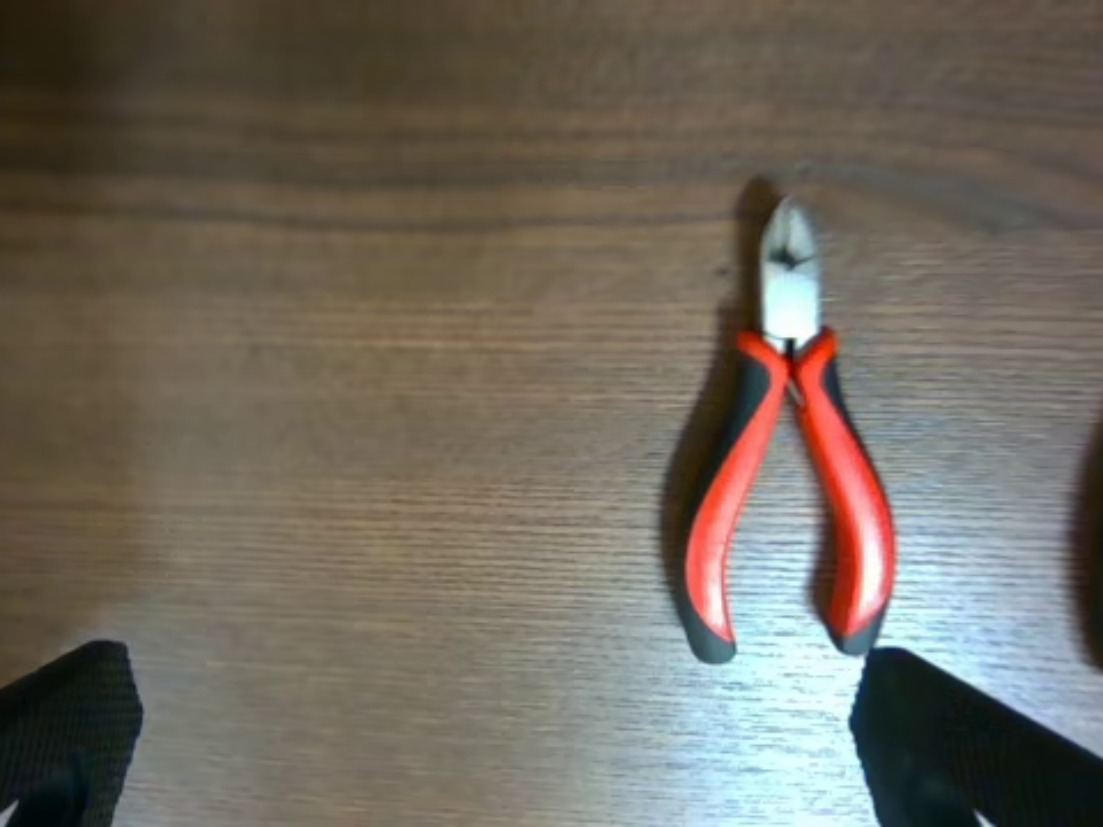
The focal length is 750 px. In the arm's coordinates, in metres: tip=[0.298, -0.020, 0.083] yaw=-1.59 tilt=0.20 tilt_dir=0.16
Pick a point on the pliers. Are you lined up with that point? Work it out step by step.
Pliers: pixel (789, 354)
Where the gripper would land: (509, 462)
Gap right in the picture: about 0.063 m
Gap up in the picture: about 0.029 m
Picture right, in the arm's axes = (cos(yaw), sin(yaw)) = (cos(-1.59), sin(-1.59)) = (-0.019, -1.000)
Picture up, in the arm's axes = (-sin(yaw), cos(yaw)) = (1.000, -0.019)
Move = gap right * picture right + gap up * picture up = 0.063 * (-0.019, -1.000) + 0.029 * (1.000, -0.019) = (0.028, -0.064) m
New position = tip + move = (0.298, -0.020) + (0.028, -0.064) = (0.326, -0.084) m
Length of the move = sqrt(0.028^2 + (-0.064)^2) = 0.070 m
Lined up (within 0.02 m)? 0.070 >= 0.02, so no
